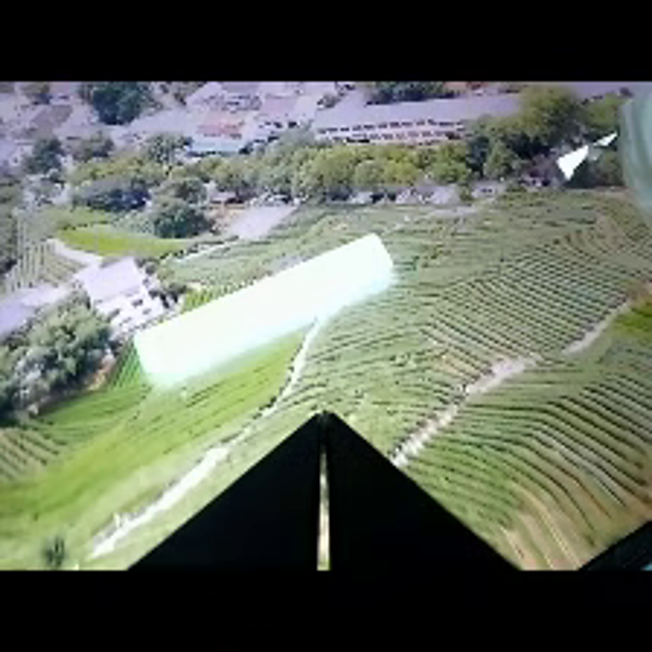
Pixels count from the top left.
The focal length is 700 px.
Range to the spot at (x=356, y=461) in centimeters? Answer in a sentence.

The spot at (x=356, y=461) sits about 14.3 cm away.

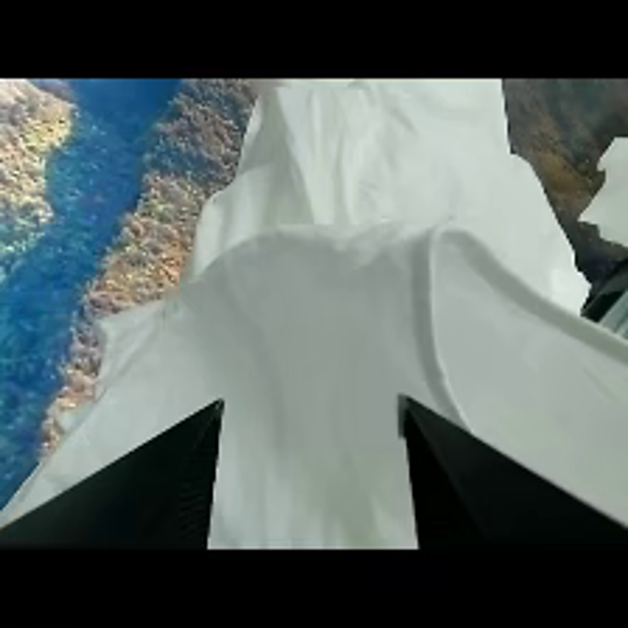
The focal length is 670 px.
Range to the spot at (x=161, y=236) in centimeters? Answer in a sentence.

The spot at (x=161, y=236) sits about 39.4 cm away.

